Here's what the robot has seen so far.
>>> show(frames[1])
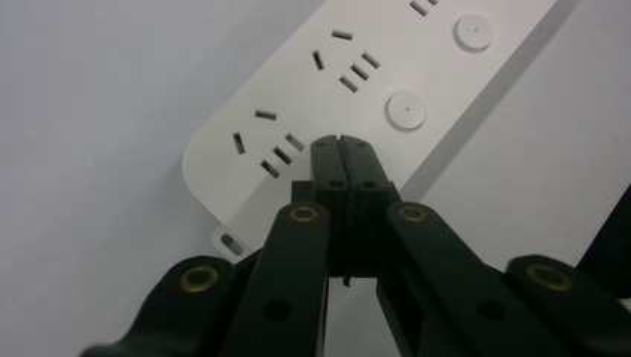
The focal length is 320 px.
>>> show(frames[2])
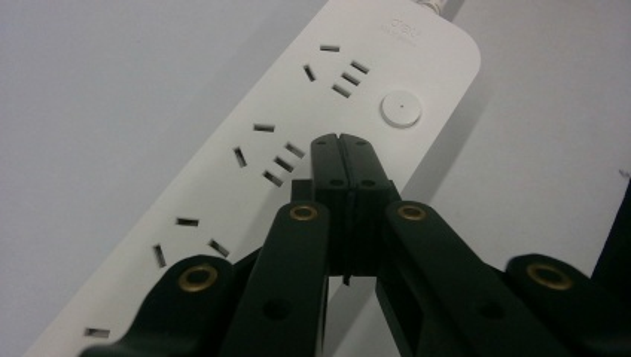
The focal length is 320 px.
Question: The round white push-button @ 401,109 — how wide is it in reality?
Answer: around 0.014 m

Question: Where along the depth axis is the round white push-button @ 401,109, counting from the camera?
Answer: around 0.119 m

